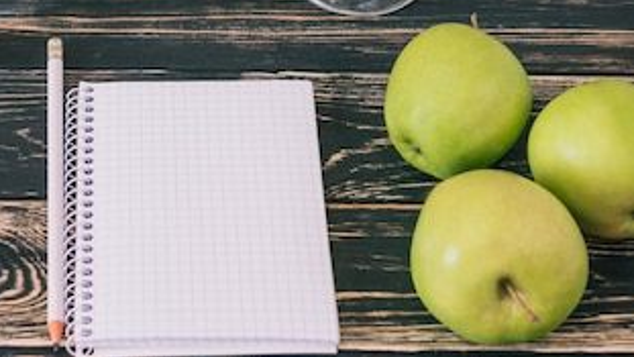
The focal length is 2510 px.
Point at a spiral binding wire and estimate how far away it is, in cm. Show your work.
Position in the image: (80, 223)
Edges: (78, 355), (82, 88)
Size in pixels = √((82 - 78)² + (355 - 88)²) = 267 px
True size ≈ 12.2 cm
Distance from the camera = focal length · true size / size in pixels = 2510 · 12.2 / 267 = 114.7 cm
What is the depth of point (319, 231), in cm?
114.4
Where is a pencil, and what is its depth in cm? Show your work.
Position in the image: (56, 188)
Edges: (56, 37), (56, 343)
Size in pixels = 343 - 37 = 306 px
True size ≈ 14.1 cm
Distance from the camera = focal length · true size / size in pixels = 2510 · 14.1 / 306 = 115.7 cm
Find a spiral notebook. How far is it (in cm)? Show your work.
Position in the image: (194, 221)
Edges: (139, 82), (247, 353)
Size in pixels = √((247 - 139)² + (353 - 82)²) = 292 px
True size ≈ 13.3 cm
Distance from the camera = focal length · true size / size in pixels = 2510 · 13.3 / 292 = 114.3 cm
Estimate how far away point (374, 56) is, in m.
1.237
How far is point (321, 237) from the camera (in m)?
1.141
